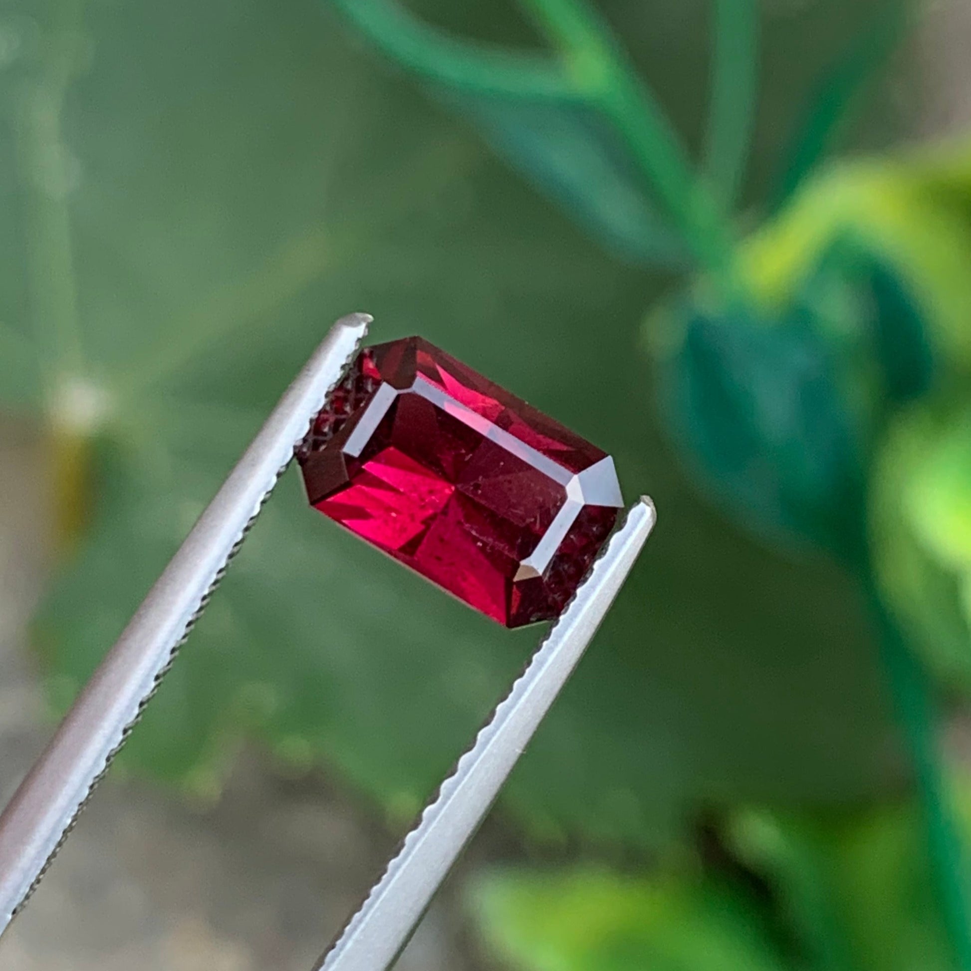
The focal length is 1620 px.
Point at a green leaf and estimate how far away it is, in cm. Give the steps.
Pixel: (766, 424)
Opposite edges: (684, 306), (853, 557)
Size in pixels = sqrt((853 - 684)^2 + (557 - 306)^2) = 303 px
Real size ≈ 2.2 cm
Depth = focal length * real size / size in pixels = 1620 * 2.2 / 303 = 11.8 cm
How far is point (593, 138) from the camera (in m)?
0.119
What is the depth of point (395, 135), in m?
0.142
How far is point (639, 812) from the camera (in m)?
0.151
